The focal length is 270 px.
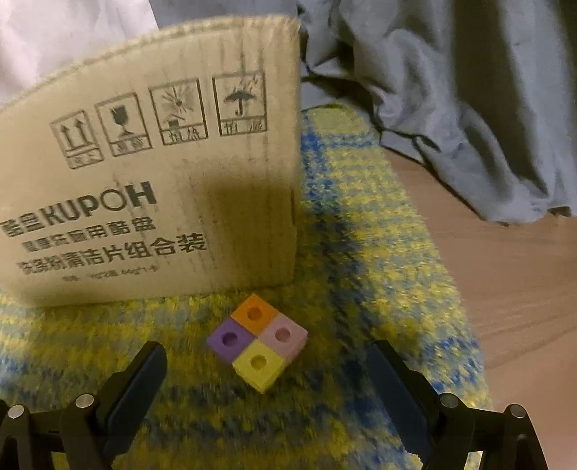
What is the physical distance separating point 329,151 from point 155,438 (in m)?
0.310

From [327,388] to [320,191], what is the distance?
0.170 metres

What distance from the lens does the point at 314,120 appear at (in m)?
0.364

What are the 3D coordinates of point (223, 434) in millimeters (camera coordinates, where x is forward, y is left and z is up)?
(113, 32, -104)

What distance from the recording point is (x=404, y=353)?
0.146 m

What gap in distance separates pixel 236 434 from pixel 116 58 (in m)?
0.173

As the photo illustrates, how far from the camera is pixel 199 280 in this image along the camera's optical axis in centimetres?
15.8

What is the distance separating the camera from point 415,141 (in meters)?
0.295

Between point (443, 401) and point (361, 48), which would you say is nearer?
point (443, 401)

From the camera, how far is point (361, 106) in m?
0.382

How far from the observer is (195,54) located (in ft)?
0.230

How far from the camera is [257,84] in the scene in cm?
8.2

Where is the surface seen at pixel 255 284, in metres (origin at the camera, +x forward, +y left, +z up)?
(0.171, 0.021, -0.032)

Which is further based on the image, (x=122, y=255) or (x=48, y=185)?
(x=122, y=255)

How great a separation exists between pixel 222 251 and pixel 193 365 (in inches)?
2.74

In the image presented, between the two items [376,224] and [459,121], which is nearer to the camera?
[376,224]

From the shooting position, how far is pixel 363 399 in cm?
12.8

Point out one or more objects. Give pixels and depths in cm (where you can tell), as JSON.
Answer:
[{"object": "round wooden table", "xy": [529, 292]}, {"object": "four-colour cube block", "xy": [258, 347], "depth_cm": 13.2}]
